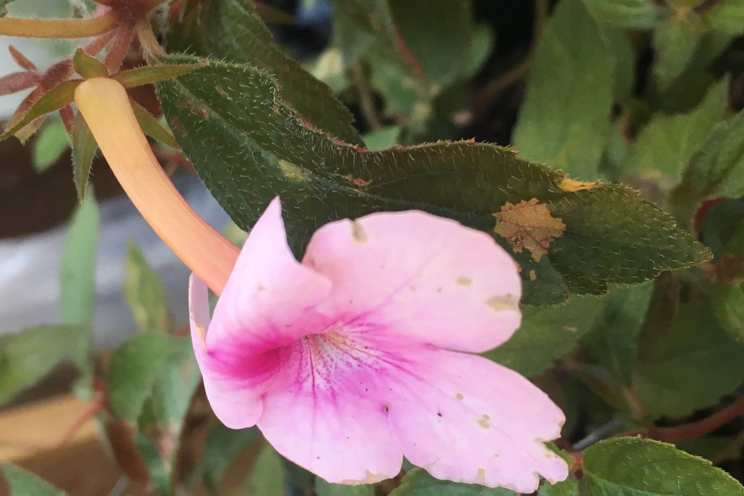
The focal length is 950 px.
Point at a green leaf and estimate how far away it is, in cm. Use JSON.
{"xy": [409, 178], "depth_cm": 11.1}
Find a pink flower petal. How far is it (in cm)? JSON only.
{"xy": [253, 319], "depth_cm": 9.1}
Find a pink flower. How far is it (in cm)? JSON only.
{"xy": [378, 352], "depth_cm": 10.3}
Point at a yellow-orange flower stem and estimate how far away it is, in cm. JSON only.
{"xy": [151, 183], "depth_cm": 11.0}
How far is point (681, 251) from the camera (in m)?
0.104
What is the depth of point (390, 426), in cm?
10.6
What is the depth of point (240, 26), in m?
0.139
